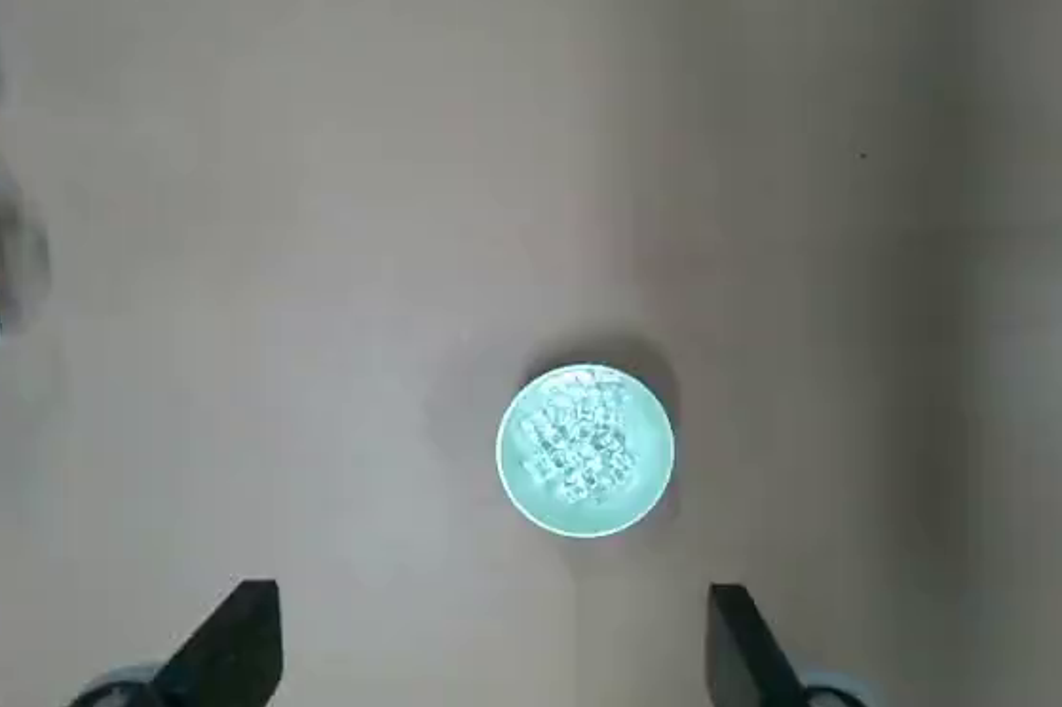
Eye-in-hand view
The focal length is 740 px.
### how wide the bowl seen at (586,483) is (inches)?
5.4 inches

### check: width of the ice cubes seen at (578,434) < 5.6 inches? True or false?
True

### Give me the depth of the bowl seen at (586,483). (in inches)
23.6 inches

